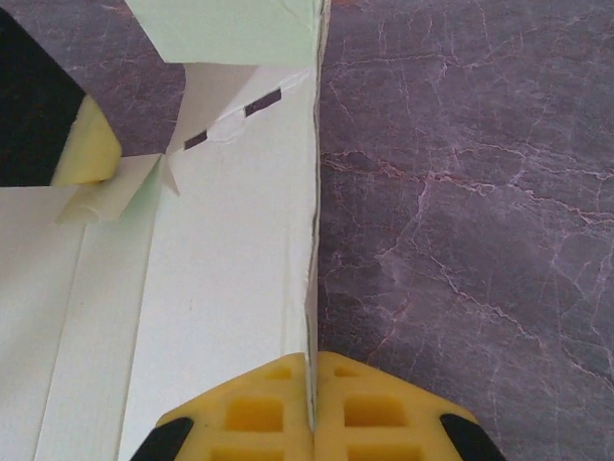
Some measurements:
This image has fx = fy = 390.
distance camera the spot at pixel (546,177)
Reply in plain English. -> The camera is separated from the spot at pixel (546,177) by 0.156 meters.
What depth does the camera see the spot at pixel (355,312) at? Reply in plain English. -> The camera sees the spot at pixel (355,312) at a depth of 0.155 meters.
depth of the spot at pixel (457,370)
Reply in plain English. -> The camera sees the spot at pixel (457,370) at a depth of 0.140 meters.
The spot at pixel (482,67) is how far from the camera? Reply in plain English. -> The distance from the camera to the spot at pixel (482,67) is 0.178 meters.
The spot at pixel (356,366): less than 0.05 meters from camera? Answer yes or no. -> No.
